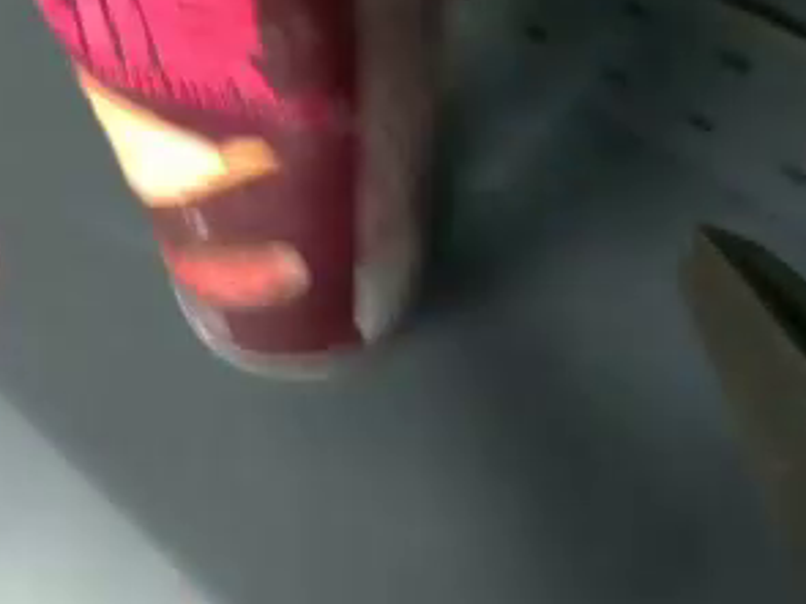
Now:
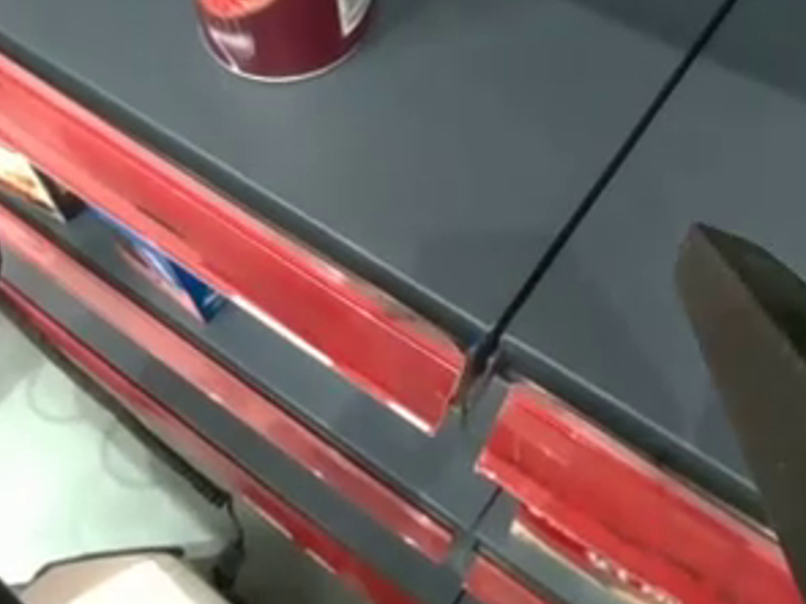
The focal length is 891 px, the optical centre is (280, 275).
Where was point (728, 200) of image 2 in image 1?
out of view
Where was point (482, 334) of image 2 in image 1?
out of view
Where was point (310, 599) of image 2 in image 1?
out of view
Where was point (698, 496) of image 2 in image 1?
out of view
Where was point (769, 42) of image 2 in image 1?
out of view
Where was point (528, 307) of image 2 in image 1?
out of view
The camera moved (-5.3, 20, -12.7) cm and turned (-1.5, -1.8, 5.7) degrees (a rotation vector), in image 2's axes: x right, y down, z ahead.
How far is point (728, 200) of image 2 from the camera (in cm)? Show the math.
Same point in image 1: out of view, so can't triangulate
Estimated depth: about 28.2 cm
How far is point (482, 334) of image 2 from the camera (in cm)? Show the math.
Same point in image 1: out of view, so can't triangulate
Estimated depth: about 27.7 cm
